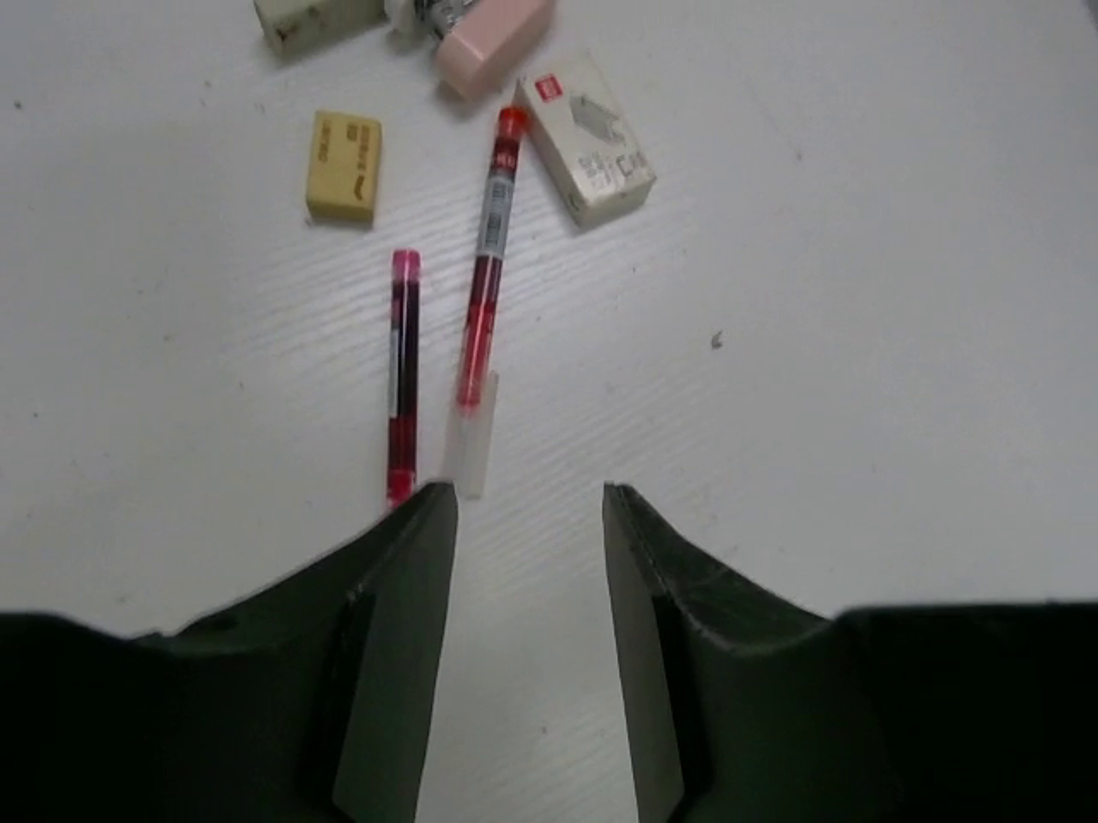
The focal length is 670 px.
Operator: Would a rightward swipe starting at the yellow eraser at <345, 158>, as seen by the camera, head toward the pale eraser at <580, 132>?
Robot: yes
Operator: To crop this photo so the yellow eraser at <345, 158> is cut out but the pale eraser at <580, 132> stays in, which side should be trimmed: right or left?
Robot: left
